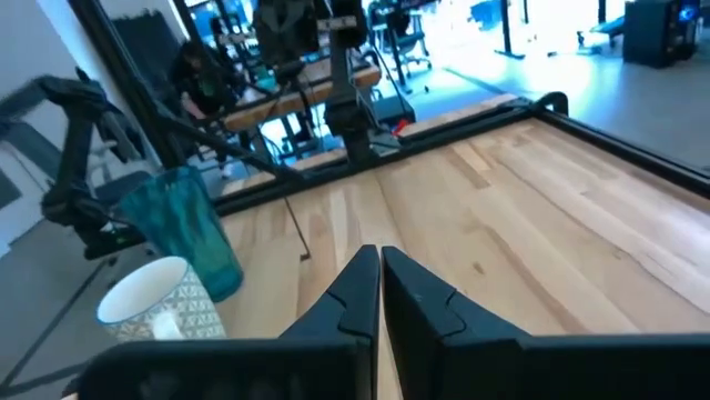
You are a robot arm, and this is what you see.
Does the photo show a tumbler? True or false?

True

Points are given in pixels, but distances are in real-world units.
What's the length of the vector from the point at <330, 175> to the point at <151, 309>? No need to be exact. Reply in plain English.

~506 mm

